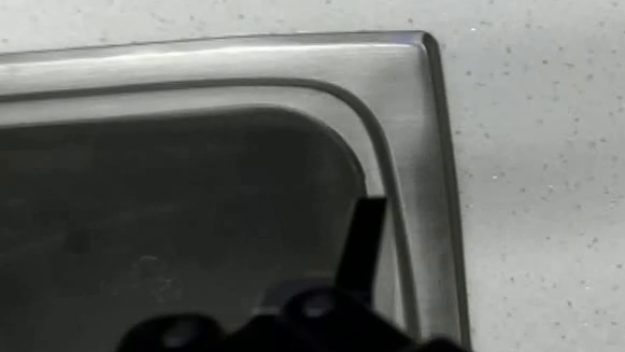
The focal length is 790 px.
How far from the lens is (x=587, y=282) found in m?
0.437

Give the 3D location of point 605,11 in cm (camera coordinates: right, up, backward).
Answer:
(15.1, 8.5, -38.8)

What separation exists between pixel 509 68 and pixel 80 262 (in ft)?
1.232

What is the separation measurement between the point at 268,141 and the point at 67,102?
14.8 centimetres

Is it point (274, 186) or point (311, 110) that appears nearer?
point (311, 110)

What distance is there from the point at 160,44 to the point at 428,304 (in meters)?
0.203

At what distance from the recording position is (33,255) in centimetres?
63.8

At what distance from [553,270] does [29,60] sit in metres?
0.305

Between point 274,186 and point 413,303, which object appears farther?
point 274,186

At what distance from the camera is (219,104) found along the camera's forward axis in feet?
1.462

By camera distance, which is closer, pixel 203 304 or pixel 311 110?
pixel 311 110

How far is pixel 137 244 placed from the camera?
0.619 metres

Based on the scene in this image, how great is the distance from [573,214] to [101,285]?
0.375 m

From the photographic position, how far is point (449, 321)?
45.1 centimetres

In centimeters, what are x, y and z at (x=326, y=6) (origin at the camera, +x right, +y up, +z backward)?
(0.8, 8.8, -41.2)

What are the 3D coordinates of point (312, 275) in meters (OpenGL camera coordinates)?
(0.001, -0.074, -0.605)

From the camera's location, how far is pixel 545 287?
1.452ft

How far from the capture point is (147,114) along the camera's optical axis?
455 millimetres

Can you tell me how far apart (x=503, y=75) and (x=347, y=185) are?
0.111 m

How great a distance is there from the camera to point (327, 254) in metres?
0.597

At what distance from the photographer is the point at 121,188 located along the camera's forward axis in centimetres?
60.2
